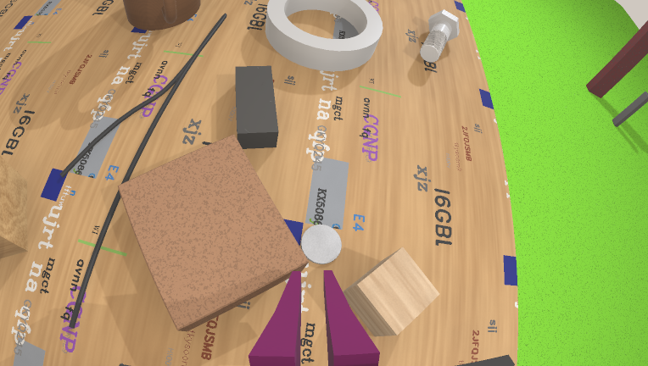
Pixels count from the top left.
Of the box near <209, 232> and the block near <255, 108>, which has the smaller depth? The box
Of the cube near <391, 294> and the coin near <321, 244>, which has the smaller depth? The cube
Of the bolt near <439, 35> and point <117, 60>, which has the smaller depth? Point <117, 60>
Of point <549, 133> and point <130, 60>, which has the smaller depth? Point <130, 60>
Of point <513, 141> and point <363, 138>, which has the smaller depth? Point <363, 138>
